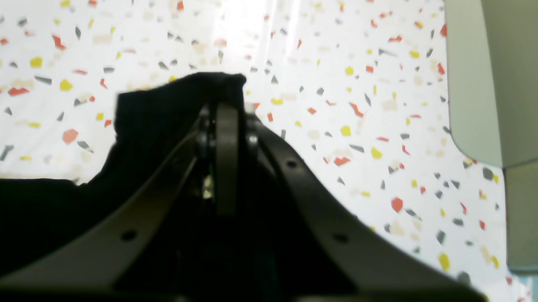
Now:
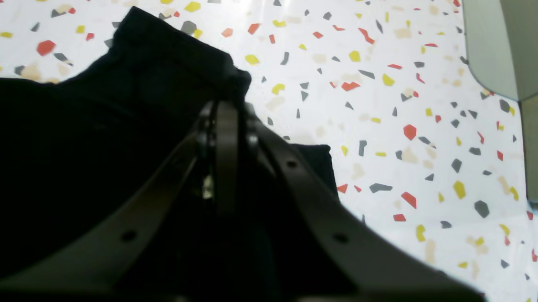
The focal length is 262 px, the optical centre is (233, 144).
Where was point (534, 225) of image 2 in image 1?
[512, 290]
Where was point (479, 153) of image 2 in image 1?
[461, 223]
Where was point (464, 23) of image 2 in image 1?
[448, 91]
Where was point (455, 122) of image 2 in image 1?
[438, 193]
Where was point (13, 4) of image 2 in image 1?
[39, 94]
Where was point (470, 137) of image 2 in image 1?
[453, 208]
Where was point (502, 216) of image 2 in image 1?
[483, 285]
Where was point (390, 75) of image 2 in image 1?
[378, 148]
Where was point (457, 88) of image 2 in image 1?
[440, 159]
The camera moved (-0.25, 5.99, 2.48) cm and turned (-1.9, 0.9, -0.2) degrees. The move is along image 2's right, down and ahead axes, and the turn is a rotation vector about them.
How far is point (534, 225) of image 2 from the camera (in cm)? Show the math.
Same point in image 1: (512, 290)
Lens distortion: too large to triangulate
Depth: about 21.6 cm
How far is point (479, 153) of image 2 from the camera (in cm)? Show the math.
Same point in image 1: (461, 223)
Lens distortion: small
With the camera's turn undone = (461, 223) rotated by (1.9, -0.9, 0.2) degrees = (452, 213)
Shift in y = 213 - 153 = 60 px
Pixels from centre = 213 - 144 = 69 px
Depth = (focal length * move down - pixels from centre * move ahead) / shift = (262 * 5.99 - 69 * 2.48) / 60 = (1569.38 - 171.12) / 60 = 1398.26 / 60 = 23.3 cm
